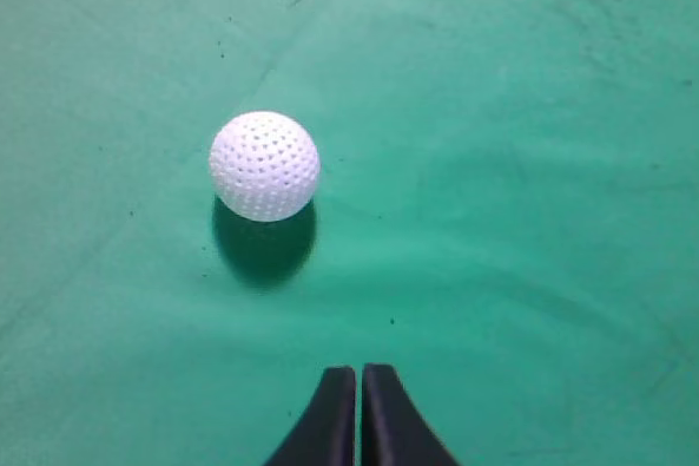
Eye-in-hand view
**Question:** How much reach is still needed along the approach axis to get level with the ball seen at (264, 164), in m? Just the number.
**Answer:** 0.091

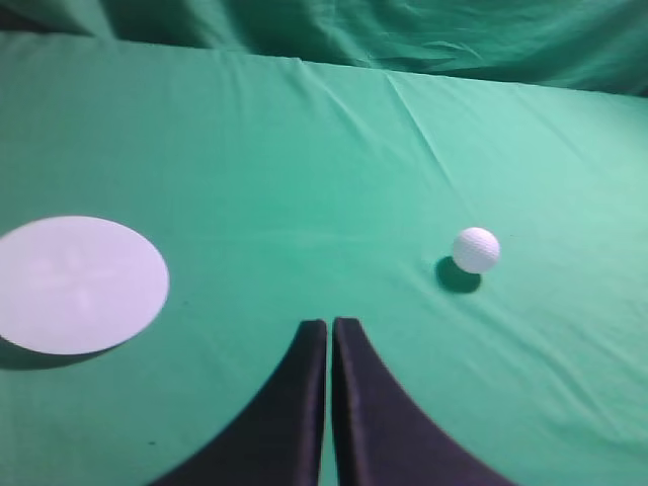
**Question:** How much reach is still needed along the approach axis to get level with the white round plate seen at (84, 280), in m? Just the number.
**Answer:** 0.209

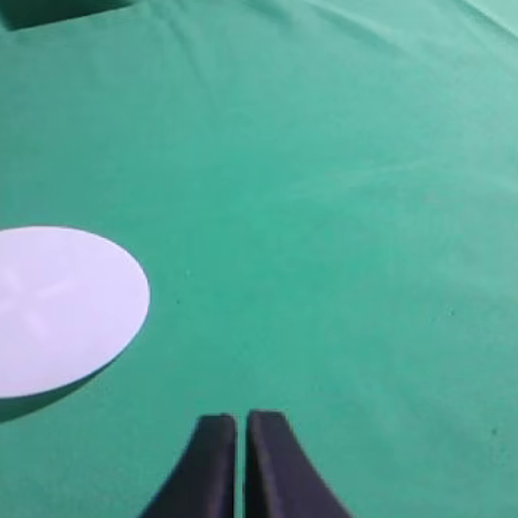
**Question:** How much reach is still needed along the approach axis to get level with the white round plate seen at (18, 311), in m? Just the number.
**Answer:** 0.212

